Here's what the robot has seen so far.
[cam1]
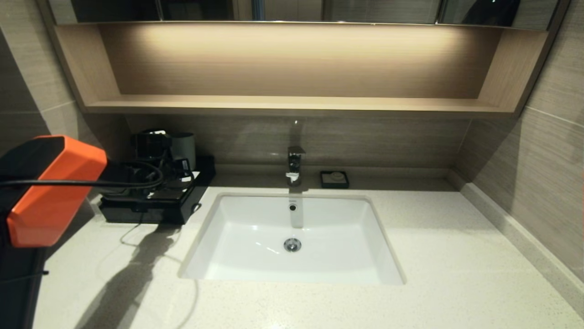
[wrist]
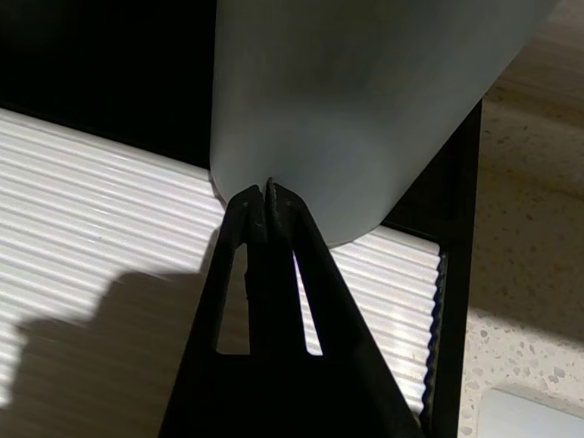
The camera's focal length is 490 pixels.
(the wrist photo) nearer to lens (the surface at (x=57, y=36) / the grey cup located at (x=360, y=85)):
The grey cup located at (x=360, y=85)
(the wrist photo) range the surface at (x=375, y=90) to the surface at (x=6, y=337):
109 mm
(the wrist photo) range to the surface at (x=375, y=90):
100 mm
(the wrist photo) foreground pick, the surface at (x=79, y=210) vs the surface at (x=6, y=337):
The surface at (x=6, y=337)
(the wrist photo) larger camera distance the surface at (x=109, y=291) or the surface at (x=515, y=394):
The surface at (x=515, y=394)
